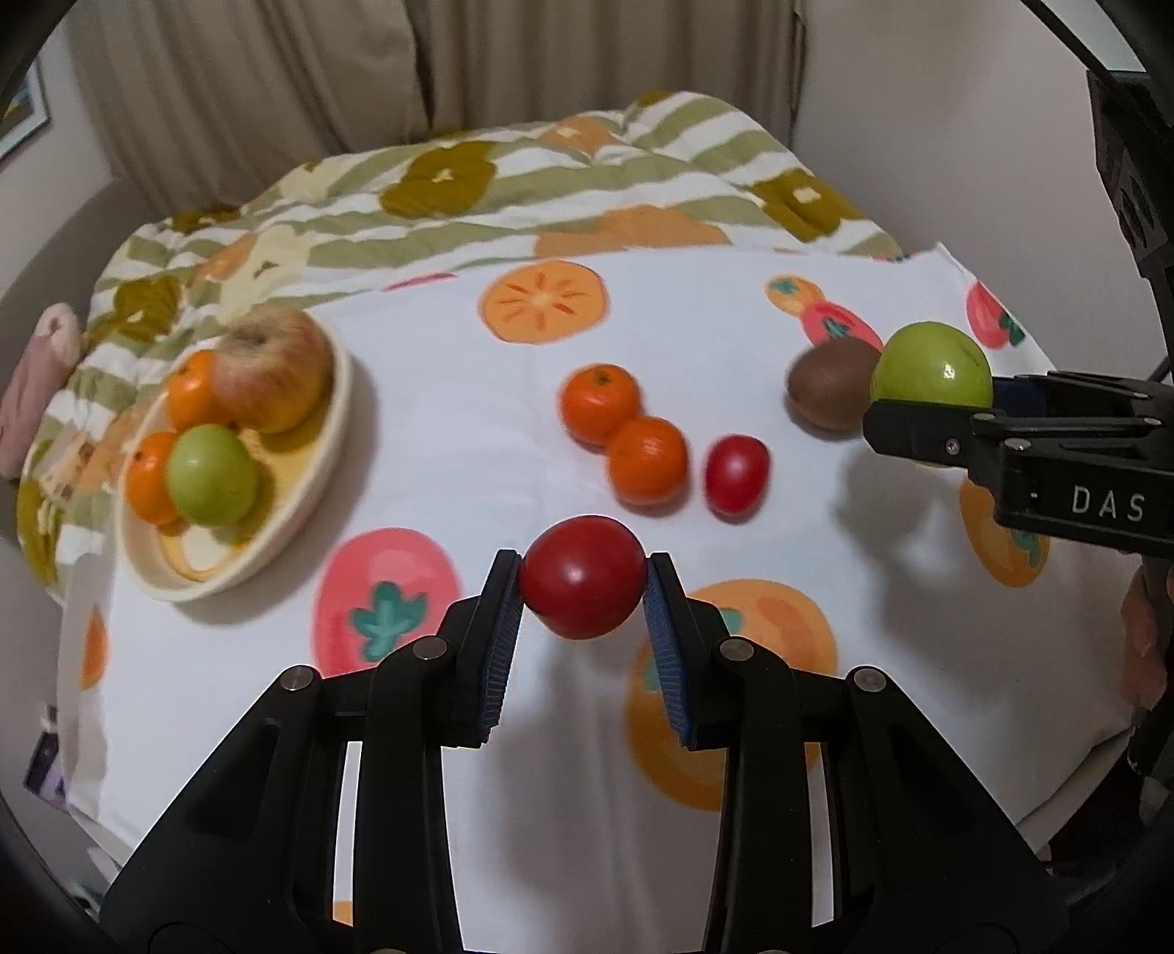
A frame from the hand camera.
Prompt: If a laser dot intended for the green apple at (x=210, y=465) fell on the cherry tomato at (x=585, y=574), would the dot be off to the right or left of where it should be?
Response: right

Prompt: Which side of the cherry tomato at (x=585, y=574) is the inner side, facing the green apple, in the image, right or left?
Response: left

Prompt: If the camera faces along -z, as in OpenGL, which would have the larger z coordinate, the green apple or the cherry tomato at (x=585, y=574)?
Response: the cherry tomato

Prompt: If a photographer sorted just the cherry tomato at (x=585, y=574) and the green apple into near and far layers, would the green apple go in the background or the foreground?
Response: the background

